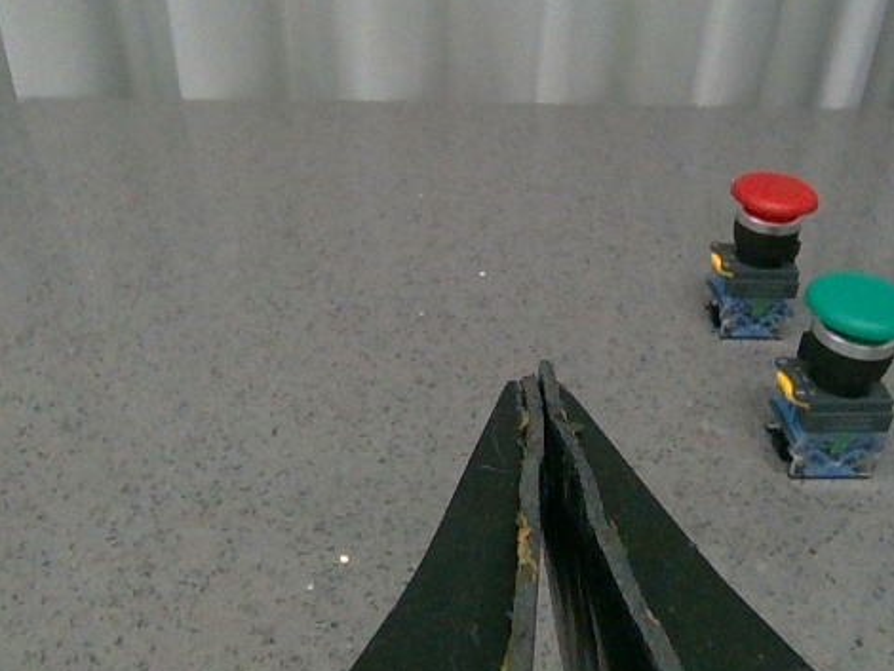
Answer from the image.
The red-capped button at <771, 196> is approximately 3.6 cm in width.
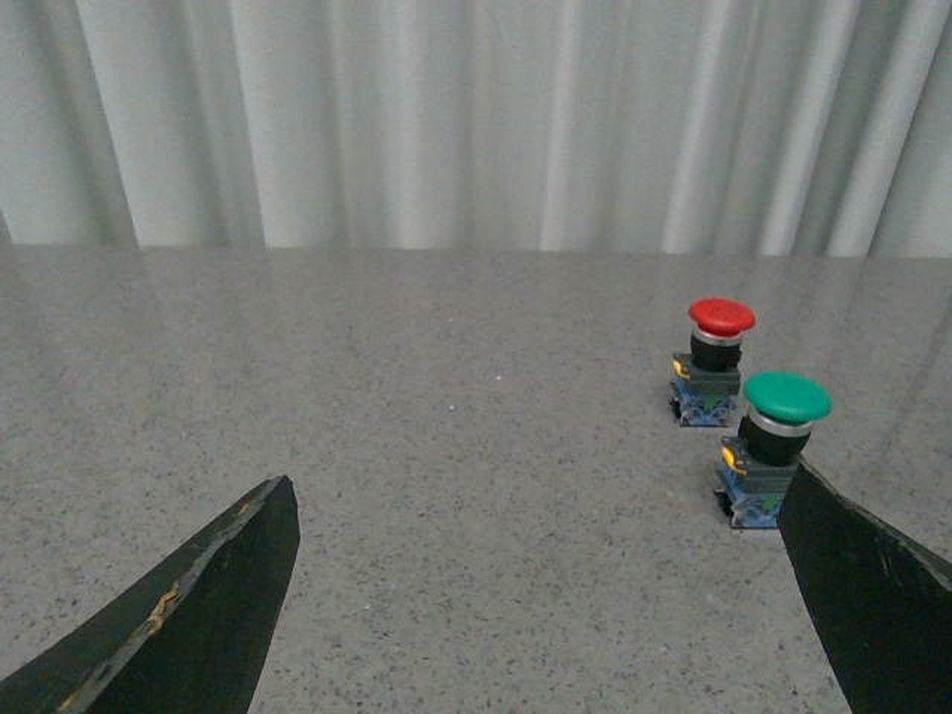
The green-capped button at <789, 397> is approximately 3.6 cm in width.
